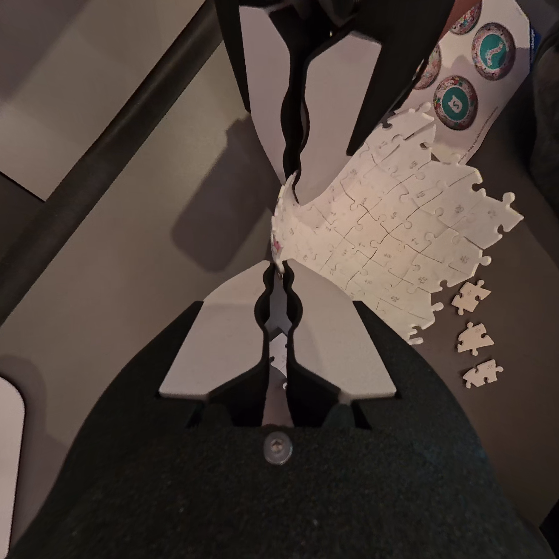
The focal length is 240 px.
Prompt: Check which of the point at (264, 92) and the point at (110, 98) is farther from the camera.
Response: The point at (110, 98)

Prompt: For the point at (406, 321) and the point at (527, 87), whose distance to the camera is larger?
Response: The point at (527, 87)

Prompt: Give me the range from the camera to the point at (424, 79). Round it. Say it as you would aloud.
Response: Twenty centimetres

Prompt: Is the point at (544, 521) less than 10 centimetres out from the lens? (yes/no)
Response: No

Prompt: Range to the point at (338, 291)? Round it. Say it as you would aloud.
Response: Ten centimetres

